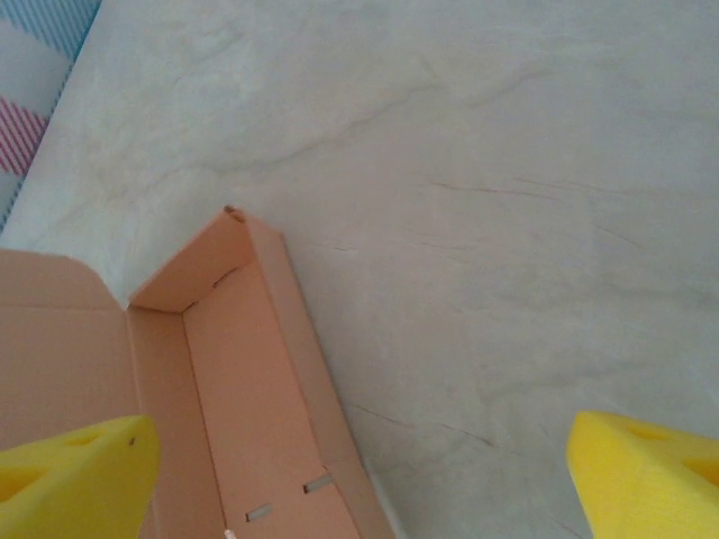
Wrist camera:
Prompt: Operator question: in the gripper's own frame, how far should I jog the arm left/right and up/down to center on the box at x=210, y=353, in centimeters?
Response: 9.7 centimeters to the left, 10.5 centimeters down

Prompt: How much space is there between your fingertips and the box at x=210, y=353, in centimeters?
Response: approximately 22.1 centimeters

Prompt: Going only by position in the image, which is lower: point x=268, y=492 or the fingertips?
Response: point x=268, y=492

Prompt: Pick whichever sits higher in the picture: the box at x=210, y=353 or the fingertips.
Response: the box at x=210, y=353

